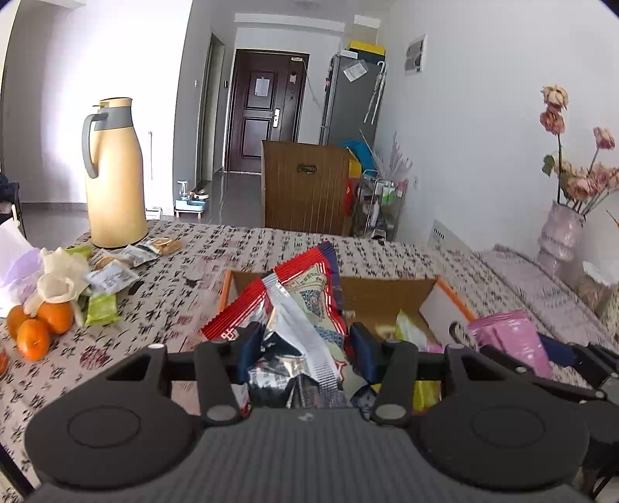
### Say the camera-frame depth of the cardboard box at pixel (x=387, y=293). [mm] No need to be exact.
438

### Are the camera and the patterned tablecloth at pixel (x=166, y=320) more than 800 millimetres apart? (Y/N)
N

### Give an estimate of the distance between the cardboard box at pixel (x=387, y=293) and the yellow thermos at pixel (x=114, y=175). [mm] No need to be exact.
556

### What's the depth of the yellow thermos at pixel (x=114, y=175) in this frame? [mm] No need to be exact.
466

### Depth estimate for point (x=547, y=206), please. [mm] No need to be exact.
781

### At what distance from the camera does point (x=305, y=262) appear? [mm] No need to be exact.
176

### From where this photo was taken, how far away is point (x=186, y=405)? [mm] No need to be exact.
260

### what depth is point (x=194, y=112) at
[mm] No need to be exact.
2757

